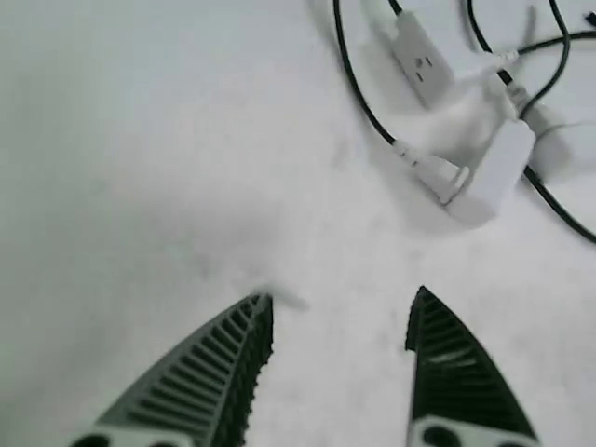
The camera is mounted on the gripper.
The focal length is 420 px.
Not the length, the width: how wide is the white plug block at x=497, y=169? Approximately 0.7 inches
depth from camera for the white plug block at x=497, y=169 Approximately 6.9 inches
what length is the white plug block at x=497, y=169 Approximately 1.9 inches
